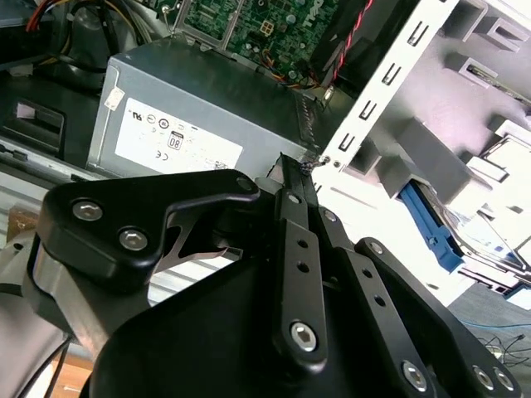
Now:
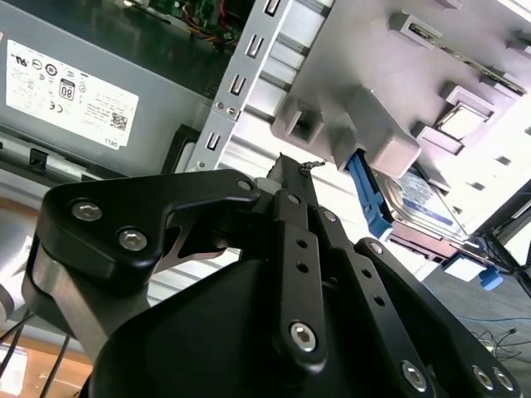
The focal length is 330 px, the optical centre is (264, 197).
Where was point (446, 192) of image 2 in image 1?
[492, 218]
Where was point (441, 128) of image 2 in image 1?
[488, 157]
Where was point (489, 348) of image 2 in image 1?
[498, 354]
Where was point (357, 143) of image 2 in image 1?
[411, 173]
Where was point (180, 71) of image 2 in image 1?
[275, 120]
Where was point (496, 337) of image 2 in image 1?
[504, 343]
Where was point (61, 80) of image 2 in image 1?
[172, 133]
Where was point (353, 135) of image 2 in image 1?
[404, 165]
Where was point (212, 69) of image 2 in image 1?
[292, 112]
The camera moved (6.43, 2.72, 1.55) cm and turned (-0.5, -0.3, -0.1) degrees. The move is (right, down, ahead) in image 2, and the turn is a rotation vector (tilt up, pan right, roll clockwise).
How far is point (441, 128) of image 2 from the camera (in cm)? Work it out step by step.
In image 1: (488, 157)
Lens distortion: small
Without the rotation = (488, 157) rotated by (0.5, 0.3, 0.1) degrees = (491, 154)
Shift in x = 491 - 441 = 50 px
Pixels from centre = 491 - 264 = 227 px
Depth = (focal length × move right - pixels from centre × move ahead) / shift = (330 × 6.43 - 227 × 1.55) / 50 = (2121.9 - 351.85) / 50 = 1770.05 / 50 = 35.4 cm
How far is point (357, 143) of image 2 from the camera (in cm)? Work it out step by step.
In image 1: (411, 173)
Lens distortion: small
Without the rotation = (411, 173) rotated by (0.5, 0.3, 0.1) degrees = (413, 170)
Shift in x = 413 - 357 = 56 px
Pixels from centre = 413 - 264 = 149 px
Depth = (focal length × move right - pixels from centre × move ahead) / shift = (330 × 6.43 - 149 × 1.55) / 56 = (2121.9 - 230.95) / 56 = 1890.95 / 56 = 33.8 cm
